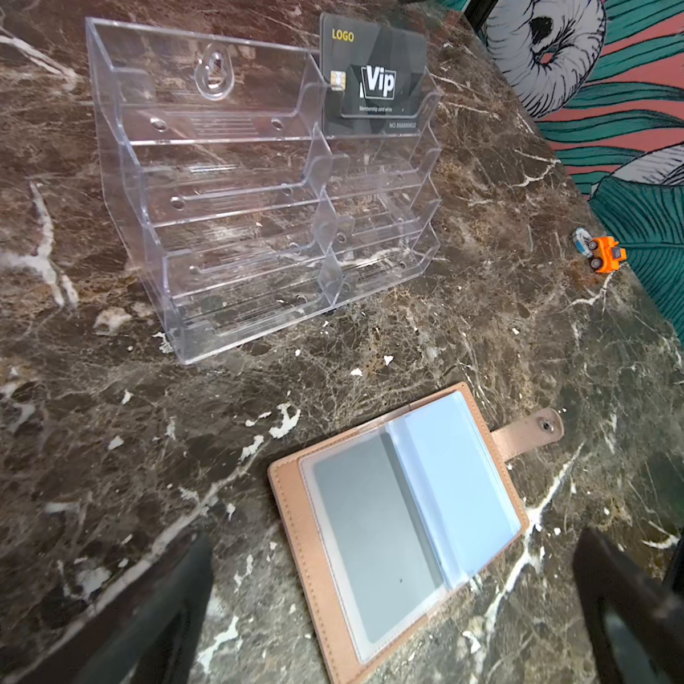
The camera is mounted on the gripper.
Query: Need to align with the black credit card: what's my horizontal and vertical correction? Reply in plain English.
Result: To face the black credit card head-on, the hand should translate 0.4 in to the left and 4.8 in up.
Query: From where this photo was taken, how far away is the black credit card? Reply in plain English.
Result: The range from the camera to the black credit card is 9.1 in.
